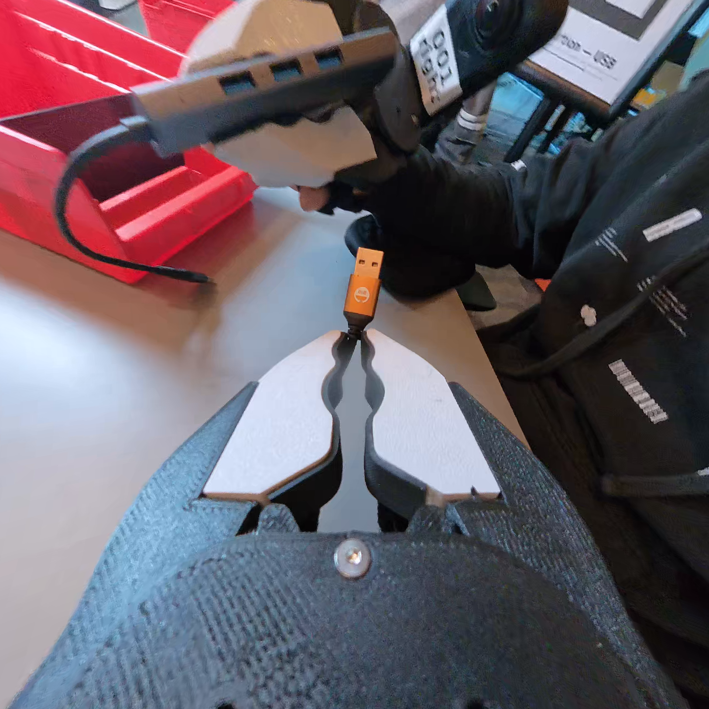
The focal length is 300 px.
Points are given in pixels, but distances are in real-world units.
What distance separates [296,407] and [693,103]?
39.3cm

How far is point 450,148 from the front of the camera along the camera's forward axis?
83.4 centimetres

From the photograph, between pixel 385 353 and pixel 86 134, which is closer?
pixel 385 353

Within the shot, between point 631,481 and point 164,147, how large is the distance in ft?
1.06

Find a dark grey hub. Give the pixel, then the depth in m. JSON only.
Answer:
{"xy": [264, 89], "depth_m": 0.110}

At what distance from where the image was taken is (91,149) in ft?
0.34

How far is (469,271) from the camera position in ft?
1.21

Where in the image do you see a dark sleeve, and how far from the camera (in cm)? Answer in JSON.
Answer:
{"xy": [460, 214], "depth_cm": 32.3}

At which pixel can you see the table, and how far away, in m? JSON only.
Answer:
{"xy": [95, 383], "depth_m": 0.193}

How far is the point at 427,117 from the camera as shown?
7.98 inches

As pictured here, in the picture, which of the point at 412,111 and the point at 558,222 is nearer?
the point at 412,111

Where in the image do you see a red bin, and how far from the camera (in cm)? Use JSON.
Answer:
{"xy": [76, 115], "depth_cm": 23.0}

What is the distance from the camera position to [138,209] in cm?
29.5

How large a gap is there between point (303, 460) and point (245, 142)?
0.418 ft

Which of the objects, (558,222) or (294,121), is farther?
(558,222)

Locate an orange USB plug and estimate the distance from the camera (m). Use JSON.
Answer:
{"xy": [364, 283], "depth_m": 0.135}

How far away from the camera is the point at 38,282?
22.3 cm

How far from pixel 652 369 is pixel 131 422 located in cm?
35.9

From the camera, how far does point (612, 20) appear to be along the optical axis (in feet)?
1.45

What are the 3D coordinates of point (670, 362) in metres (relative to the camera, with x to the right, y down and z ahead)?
(0.221, 0.006, 0.209)

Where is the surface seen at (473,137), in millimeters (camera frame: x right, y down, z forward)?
(315, -572, 784)

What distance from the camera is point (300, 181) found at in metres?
0.15
